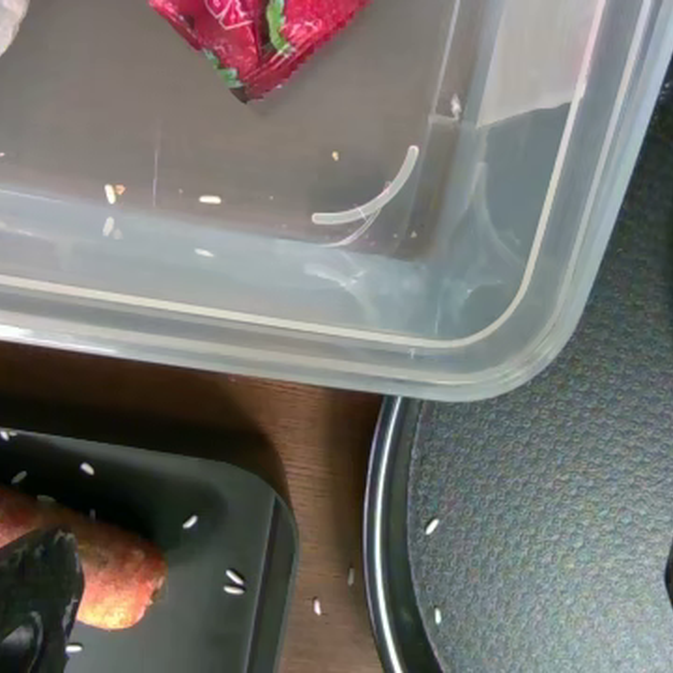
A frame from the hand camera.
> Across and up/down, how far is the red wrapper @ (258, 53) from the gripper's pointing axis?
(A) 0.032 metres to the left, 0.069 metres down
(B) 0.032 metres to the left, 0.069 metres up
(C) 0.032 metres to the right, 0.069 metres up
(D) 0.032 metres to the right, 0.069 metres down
B
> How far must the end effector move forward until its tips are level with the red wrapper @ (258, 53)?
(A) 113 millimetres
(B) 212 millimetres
A
